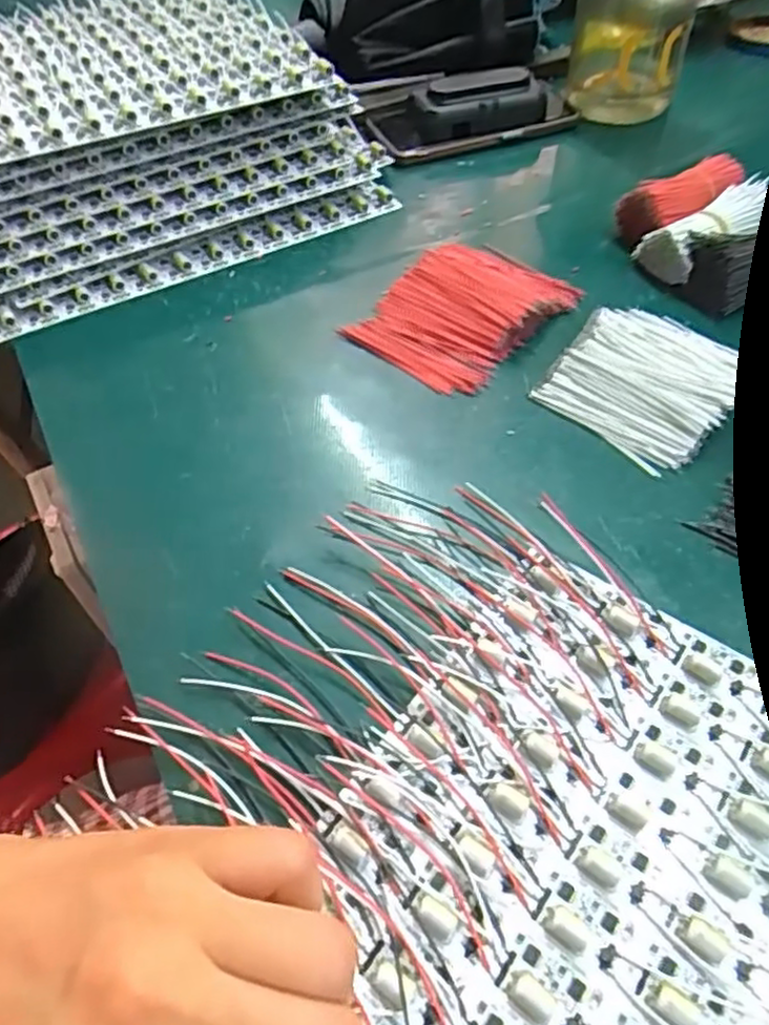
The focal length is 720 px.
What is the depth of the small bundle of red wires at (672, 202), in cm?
47.6
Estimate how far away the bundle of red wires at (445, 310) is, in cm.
42.8
